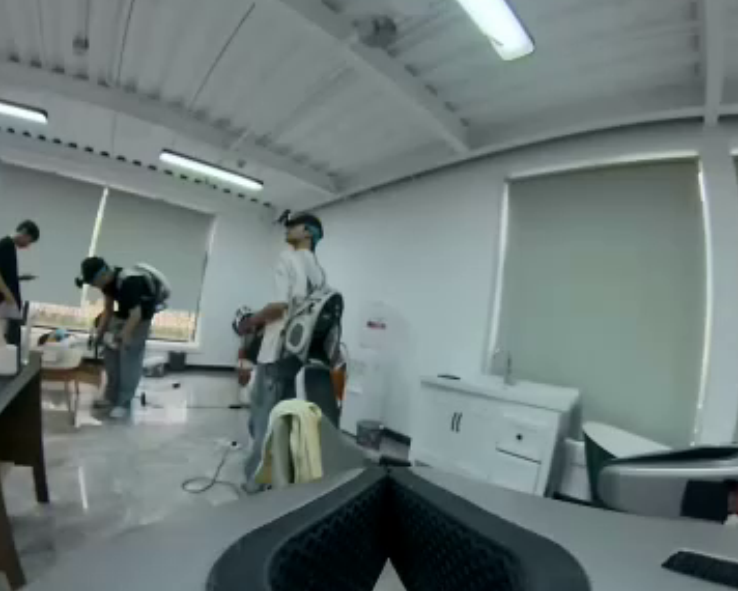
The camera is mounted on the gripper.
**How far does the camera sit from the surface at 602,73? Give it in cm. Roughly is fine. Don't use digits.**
One hundred fifty-two centimetres.

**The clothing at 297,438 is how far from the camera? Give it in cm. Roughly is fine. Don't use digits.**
Eighty-four centimetres.

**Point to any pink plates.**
Pink plates not visible.

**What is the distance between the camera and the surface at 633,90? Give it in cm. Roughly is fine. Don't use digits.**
One hundred fifty-three centimetres.

